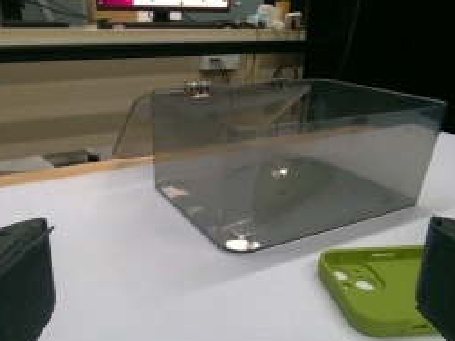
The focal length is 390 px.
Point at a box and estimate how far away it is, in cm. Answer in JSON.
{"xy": [297, 165], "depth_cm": 28.5}
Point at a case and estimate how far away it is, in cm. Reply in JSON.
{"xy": [376, 291], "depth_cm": 25.9}
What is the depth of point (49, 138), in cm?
143.4
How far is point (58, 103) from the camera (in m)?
1.393
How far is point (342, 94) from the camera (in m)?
0.441
